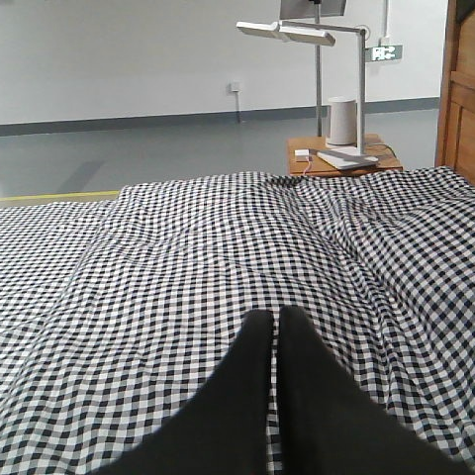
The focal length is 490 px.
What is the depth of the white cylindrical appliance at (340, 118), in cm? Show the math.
Physical size: about 18.1 cm
Endpoints: (340, 97), (340, 144)
Size in pixels = 144 - 97 = 47 px
Distance = focal length * physical size / size in pixels = 490 * 18.1 / 47 = 188.7 cm
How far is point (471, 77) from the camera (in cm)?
131.0
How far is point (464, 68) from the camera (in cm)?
136.5
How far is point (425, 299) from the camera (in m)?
0.795
